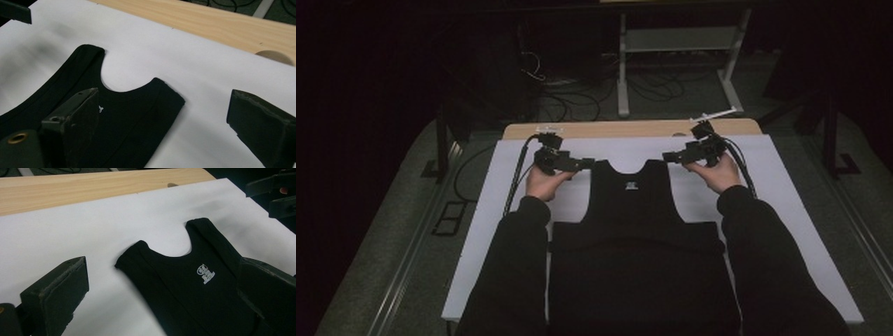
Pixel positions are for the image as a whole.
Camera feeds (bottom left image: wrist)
Q1. I'd like to know which is nearer the camera: the small white logo located at (205, 273) or the surface at (218, 203).
A1. small white logo located at (205, 273)

Q2. Which is the far one, the surface at (74, 239) or the surface at (111, 222)?
A2. surface at (111, 222)

Q3. Report the point-to-point distance between the surface at (128, 258) and the small white logo located at (205, 273). I need it in m.
A3. 0.114

Q4. depth of the surface at (128, 258)
I need it in m.
A4. 0.185

Q5. Range to the surface at (138, 272)? I need it in m.
A5. 0.180

Q6. The surface at (105, 183) or the surface at (136, 176), farther from camera?
A6. surface at (136, 176)

Q7. need distance the surface at (136, 176) to the surface at (105, 183)
I need it in m.
A7. 0.092

